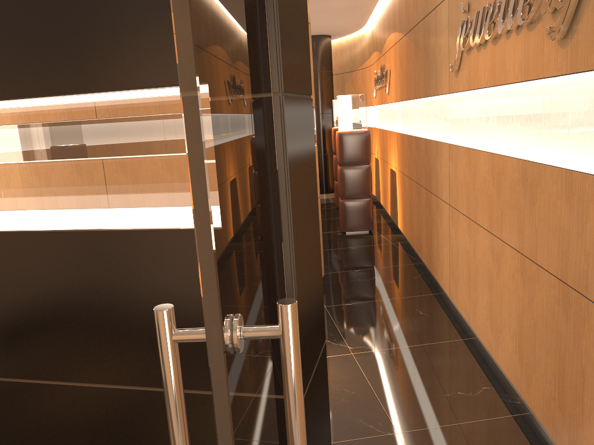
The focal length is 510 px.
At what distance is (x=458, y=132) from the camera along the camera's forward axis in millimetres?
3974

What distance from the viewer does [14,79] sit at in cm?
151

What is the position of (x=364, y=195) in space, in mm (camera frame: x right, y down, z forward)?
(979, -391, 7449)

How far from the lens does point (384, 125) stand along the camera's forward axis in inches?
329

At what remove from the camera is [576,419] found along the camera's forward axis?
2.29 metres

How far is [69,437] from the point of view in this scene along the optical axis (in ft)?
5.74

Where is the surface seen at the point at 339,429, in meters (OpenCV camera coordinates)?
(0.24, 1.17, 2.91)

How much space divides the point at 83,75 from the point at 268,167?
0.69m

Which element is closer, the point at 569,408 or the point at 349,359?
the point at 569,408

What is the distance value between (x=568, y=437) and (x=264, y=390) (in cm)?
213

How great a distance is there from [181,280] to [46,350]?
0.57 meters

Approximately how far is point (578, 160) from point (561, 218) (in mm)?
295

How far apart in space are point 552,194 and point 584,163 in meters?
0.31

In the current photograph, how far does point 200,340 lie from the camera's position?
2.05 feet

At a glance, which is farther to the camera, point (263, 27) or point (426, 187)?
point (426, 187)

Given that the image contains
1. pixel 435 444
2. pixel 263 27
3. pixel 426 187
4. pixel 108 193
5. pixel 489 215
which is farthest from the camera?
pixel 426 187

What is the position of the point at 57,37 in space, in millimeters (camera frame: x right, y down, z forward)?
(-675, -520, 1449)

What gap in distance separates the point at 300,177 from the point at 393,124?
6.15 m

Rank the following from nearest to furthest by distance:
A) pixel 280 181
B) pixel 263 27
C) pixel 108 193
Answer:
pixel 263 27 < pixel 280 181 < pixel 108 193

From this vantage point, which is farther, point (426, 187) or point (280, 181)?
point (426, 187)

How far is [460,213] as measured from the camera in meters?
4.03

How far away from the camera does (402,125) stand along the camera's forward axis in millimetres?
6546

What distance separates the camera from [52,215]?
1582 mm
